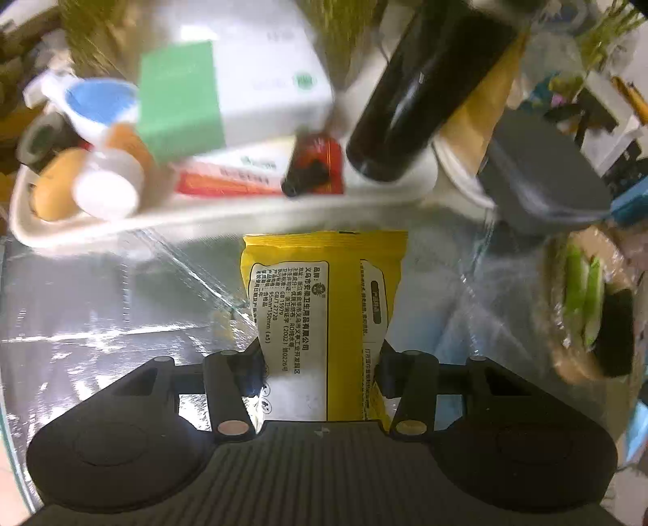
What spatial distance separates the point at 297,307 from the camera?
125mm

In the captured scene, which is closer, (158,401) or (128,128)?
(158,401)

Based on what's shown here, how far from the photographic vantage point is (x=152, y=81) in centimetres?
15.3

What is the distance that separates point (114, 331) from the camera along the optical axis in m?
0.187

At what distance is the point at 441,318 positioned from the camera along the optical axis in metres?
0.249

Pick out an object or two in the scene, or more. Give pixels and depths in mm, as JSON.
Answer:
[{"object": "yellow wipes pack", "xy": [324, 292], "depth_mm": 127}, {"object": "white tray", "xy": [226, 213], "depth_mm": 217}, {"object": "shiny foil-covered table", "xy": [102, 314], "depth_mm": 187}]

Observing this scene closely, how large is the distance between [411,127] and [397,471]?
22.5 centimetres

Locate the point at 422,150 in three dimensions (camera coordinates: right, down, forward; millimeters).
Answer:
(89, -105, 239)

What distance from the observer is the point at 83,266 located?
192 mm

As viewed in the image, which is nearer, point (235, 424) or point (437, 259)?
point (235, 424)

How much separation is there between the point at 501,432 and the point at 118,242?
26.5 centimetres

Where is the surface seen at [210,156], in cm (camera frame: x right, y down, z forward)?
(-8.3, -8.5, 20.4)

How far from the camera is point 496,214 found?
30.0cm

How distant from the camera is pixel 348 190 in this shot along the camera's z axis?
25.1 cm

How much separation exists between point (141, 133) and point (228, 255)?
0.113 metres

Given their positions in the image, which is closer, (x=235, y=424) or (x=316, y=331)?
(x=235, y=424)

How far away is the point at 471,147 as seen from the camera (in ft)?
0.859

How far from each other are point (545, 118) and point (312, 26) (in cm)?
39.8
